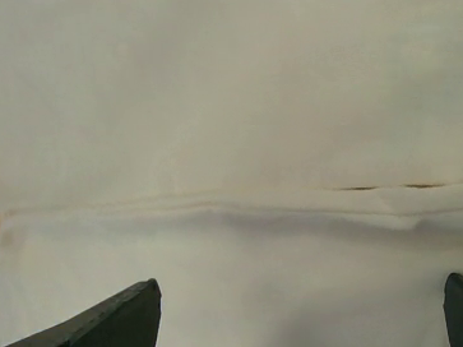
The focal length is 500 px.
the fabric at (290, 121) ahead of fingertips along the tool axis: 0.055 meters
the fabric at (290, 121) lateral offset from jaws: 0.004 meters to the left
